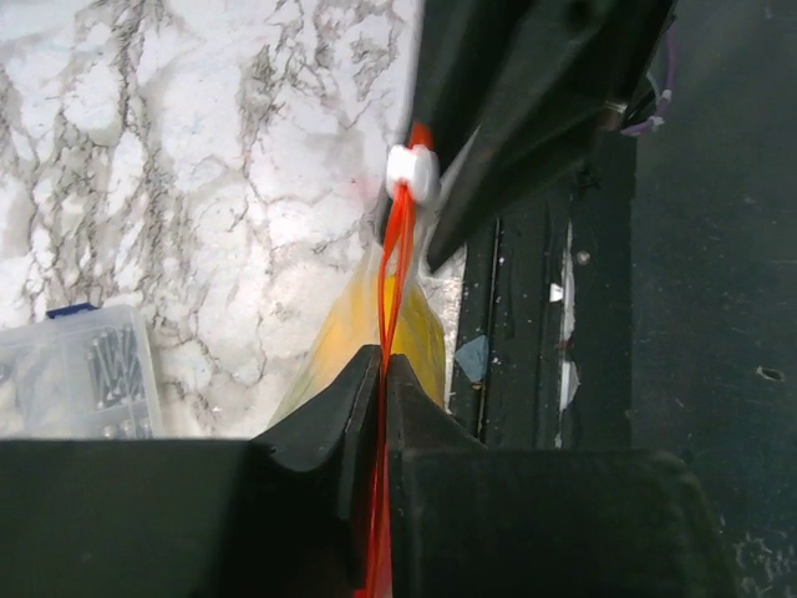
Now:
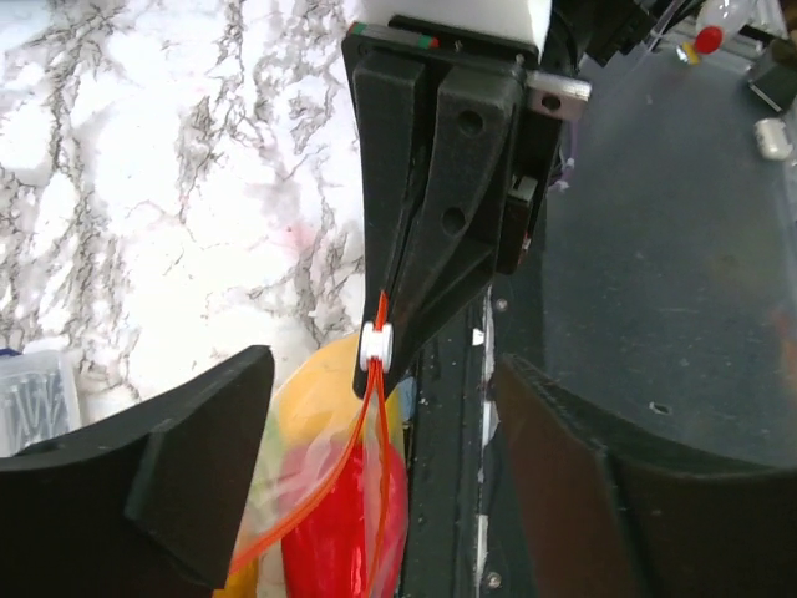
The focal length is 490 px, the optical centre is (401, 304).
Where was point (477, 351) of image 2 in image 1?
[555, 308]
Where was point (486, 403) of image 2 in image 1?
[565, 363]
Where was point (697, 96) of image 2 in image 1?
out of view
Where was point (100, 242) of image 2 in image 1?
[168, 199]
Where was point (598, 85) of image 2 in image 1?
[702, 4]
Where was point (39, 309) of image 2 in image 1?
[115, 267]
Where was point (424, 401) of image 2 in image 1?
[496, 361]
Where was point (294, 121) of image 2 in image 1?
[356, 66]
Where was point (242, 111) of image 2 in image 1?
[302, 58]
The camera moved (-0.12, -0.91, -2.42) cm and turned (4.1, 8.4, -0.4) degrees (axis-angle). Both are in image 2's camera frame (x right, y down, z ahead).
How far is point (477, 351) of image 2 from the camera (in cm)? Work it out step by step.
In image 1: (555, 308)
Lens distortion: small
Without the rotation = (555, 308) rotated by (-4.1, -8.4, 0.4) degrees = (479, 343)
Disparity in y = 343 - 351 = -8 px, too small to triangulate
Depth ≈ 45.7 cm
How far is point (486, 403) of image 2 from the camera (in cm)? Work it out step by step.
In image 1: (565, 363)
Lens distortion: small
Without the rotation = (565, 363) rotated by (-4.1, -8.4, 0.4) degrees = (489, 397)
Disparity in y = 397 - 403 = -6 px, too small to triangulate
Depth ≈ 44.3 cm
